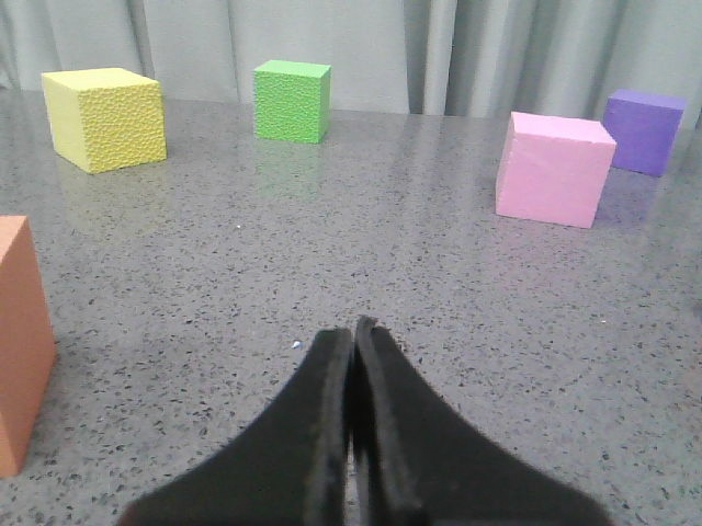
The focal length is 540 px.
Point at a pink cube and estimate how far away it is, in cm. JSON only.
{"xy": [556, 158], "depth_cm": 34.9}
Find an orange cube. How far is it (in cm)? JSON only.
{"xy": [27, 351], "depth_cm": 18.2}
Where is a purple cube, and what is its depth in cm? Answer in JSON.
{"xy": [642, 121], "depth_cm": 46.7}
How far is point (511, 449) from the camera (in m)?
0.190
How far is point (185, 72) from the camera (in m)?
0.591
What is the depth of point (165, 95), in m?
0.599
